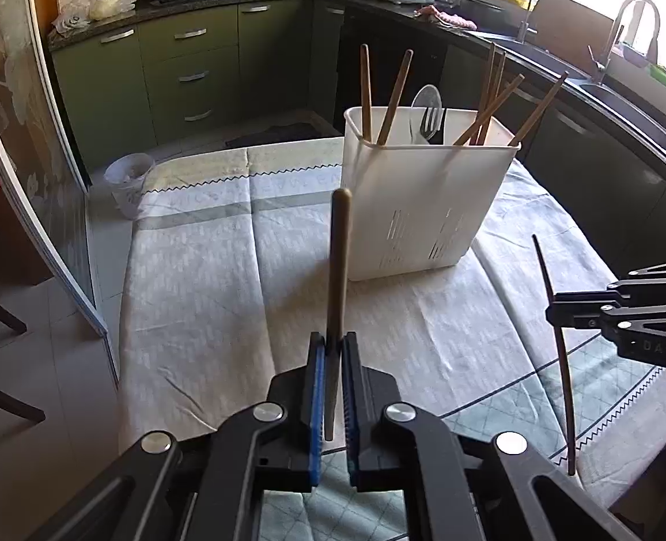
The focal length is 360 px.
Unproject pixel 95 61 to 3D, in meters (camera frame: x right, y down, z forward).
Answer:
(-1.015, -0.878, 1.064)

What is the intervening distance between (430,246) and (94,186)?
1774 mm

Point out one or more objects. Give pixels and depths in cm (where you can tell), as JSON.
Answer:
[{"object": "sink", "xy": [617, 93]}, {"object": "brown chopstick", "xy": [337, 260]}, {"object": "white utensil holder", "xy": [421, 208], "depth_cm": 28.6}]

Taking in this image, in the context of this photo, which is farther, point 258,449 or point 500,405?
point 500,405

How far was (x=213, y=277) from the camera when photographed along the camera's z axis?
34.2cm

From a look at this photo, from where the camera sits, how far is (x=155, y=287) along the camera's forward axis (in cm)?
32.7

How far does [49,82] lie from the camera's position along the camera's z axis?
931 mm

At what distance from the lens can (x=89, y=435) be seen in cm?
79.7

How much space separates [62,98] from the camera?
1076 mm

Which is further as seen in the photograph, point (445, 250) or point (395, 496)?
point (445, 250)

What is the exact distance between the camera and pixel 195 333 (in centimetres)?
30.1

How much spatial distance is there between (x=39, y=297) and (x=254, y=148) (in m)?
1.24

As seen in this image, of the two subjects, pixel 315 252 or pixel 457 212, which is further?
pixel 315 252

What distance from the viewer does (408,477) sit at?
67mm

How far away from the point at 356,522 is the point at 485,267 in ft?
0.97

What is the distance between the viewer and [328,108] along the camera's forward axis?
5.734 ft

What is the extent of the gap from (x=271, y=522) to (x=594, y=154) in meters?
1.02

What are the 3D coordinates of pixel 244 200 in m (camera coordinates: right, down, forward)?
(-0.108, -0.085, 0.418)
